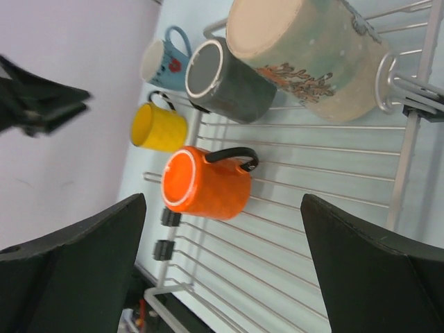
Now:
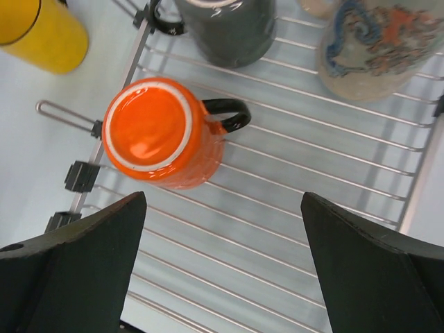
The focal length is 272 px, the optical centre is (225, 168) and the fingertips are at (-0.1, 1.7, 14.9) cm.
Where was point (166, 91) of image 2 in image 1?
[185, 153]
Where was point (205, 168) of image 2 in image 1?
[230, 200]
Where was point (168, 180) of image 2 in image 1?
[192, 210]
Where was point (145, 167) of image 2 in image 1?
[175, 203]
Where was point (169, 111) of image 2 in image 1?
[186, 165]
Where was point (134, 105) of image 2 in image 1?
[172, 166]
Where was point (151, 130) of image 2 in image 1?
[180, 180]
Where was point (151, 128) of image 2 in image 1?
[180, 178]
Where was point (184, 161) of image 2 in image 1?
[195, 196]
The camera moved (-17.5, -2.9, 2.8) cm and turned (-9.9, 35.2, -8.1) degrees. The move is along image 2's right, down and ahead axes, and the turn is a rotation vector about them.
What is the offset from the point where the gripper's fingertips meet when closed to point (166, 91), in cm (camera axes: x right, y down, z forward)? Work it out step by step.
Match in image 1: (185, 153)
Lens distortion: small
Corrected for the turn = (185, 153) rotated by (9.9, -35.2, 8.1) degrees = (-31, 65)
Shift in x = -31 − 166 = -197 px
Pixels from centre = -31 − 225 = -256 px
Depth = (focal length × move right − pixels from centre × move ahead) / shift = (272 × (-17.5) − (-256) × 2.8) / (-197) = (-4760 − (-716.8)) / (-197) = -4043.2 / (-197) = 20.5 cm
Right of the camera = (x − centre x) × depth / focal length = (166 − 225) × 20.5 / 272 = -4.4 cm
Down from the camera = (y − centre y) × depth / focal length = (91 − 168) × 20.5 / 272 = -5.8 cm
Offset = (right, down, depth) − fingertips = (-4.4, -5.8, 20.5) − (-0.1, 1.7, 14.9) = (-4.3, -7.5, 5.6) cm
Would the fingertips close on that exact spot? no
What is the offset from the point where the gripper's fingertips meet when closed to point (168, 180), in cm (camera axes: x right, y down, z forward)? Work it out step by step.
Match in image 1: (192, 210)
Lens distortion: small
Corrected for the turn = (192, 210) rotated by (9.9, -35.2, 8.1) degrees = (-23, 146)
Shift in x = -23 − 168 = -191 px
Pixels from centre = -23 − 225 = -248 px
Depth = (focal length × move right − pixels from centre × move ahead) / shift = (272 × (-17.5) − (-248) × 2.8) / (-191) = (-4760 − (-694.4)) / (-191) = -4065.6 / (-191) = 21.3 cm
Right of the camera = (x − centre x) × depth / focal length = (168 − 225) × 21.3 / 272 = -4.5 cm
Down from the camera = (y − centre y) × depth / focal length = (180 − 168) × 21.3 / 272 = 0.9 cm
Offset = (right, down, depth) − fingertips = (-4.5, 0.9, 21.3) − (-0.1, 1.7, 14.9) = (-4.4, -0.8, 6.4) cm
Would the fingertips close on that exact spot? no
